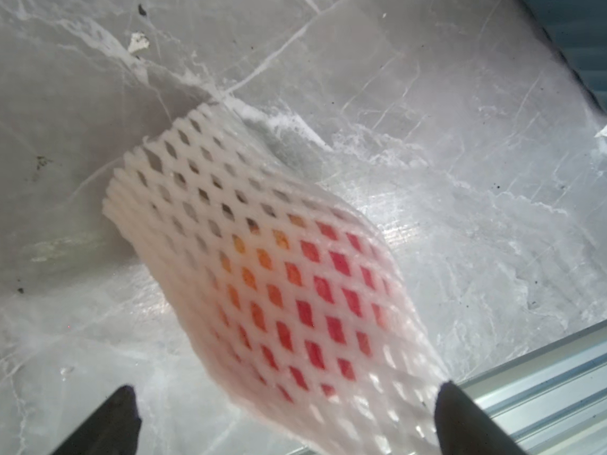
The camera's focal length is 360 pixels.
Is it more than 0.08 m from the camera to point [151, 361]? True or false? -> true
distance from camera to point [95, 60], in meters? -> 0.119
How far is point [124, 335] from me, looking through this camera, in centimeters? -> 14.8
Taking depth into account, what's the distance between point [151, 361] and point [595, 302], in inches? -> 10.6
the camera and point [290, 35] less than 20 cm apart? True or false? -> true
